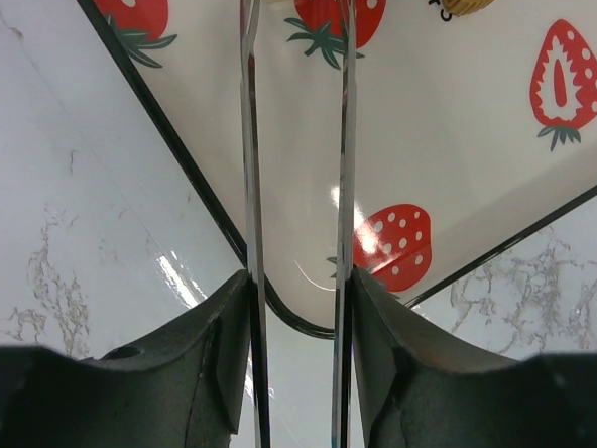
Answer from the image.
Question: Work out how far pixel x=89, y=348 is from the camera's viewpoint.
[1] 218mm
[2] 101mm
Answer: 1

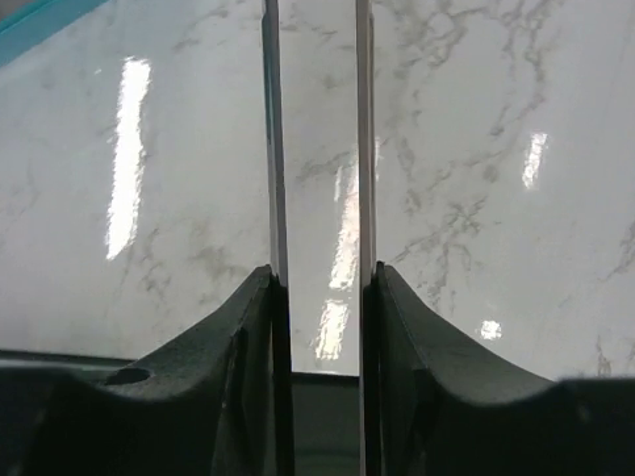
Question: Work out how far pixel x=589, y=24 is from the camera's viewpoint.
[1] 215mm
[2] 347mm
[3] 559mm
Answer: 2

